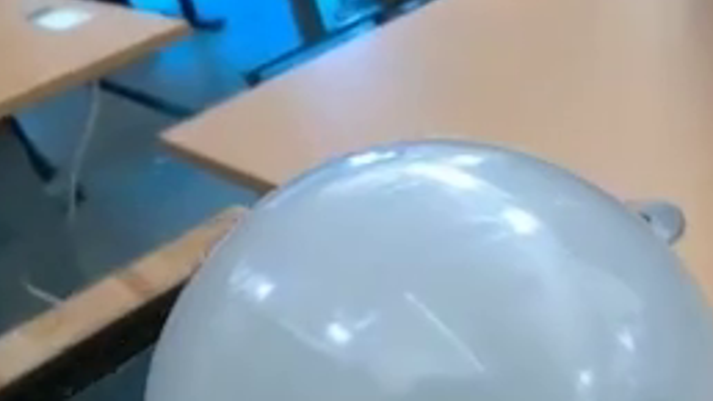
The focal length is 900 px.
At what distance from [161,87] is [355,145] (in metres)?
3.103

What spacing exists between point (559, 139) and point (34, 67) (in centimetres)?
127.0

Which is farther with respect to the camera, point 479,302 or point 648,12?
point 648,12

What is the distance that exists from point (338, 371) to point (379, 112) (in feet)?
3.255

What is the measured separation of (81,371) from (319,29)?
10.332 feet

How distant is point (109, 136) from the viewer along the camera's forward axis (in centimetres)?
376.8

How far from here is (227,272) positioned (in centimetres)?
8.5

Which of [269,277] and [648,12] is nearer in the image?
[269,277]

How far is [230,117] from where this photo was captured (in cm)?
118.7

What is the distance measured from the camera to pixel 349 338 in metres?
0.075

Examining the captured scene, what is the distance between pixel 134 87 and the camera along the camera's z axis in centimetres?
404.2

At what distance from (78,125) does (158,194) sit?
807mm

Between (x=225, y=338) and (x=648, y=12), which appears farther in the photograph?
(x=648, y=12)

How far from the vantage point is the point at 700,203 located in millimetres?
699

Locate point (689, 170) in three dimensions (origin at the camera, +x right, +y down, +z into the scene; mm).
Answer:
(275, -25, 748)

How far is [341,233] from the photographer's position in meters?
0.081

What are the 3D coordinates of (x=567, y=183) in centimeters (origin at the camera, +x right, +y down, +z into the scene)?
(2.1, -0.2, 8.8)

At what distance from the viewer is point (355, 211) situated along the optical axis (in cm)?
8.3

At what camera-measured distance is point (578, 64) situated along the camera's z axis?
1015 millimetres

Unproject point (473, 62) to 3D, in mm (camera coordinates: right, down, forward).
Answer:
(144, -169, 1119)

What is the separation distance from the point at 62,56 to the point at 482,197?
6.108 ft
